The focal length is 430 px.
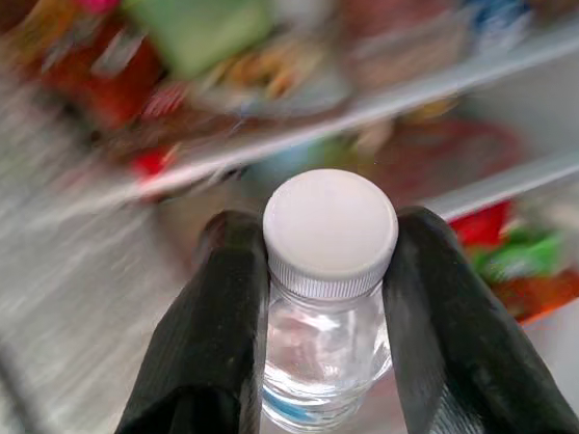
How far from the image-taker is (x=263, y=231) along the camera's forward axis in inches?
3.47

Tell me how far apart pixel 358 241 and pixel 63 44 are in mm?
311

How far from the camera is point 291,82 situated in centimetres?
34.2

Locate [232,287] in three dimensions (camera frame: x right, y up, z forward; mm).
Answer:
(-10, -12, 72)

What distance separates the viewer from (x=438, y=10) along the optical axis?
33.8cm

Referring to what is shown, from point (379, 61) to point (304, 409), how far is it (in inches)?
12.00

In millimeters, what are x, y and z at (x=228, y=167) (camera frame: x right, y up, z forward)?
(-49, 40, 341)

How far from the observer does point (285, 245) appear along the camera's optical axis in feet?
0.280

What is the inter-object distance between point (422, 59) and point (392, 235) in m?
0.313

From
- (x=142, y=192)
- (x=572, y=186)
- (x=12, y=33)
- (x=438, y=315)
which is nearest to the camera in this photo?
(x=438, y=315)

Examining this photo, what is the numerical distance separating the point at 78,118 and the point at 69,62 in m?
0.043

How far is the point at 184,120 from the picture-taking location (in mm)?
349

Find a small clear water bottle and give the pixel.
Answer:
(323,349)

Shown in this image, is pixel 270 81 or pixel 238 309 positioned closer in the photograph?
pixel 238 309

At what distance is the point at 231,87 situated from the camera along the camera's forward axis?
1.169 feet

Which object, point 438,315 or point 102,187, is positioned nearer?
point 438,315

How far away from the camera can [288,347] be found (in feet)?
0.357

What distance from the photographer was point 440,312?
0.065 metres
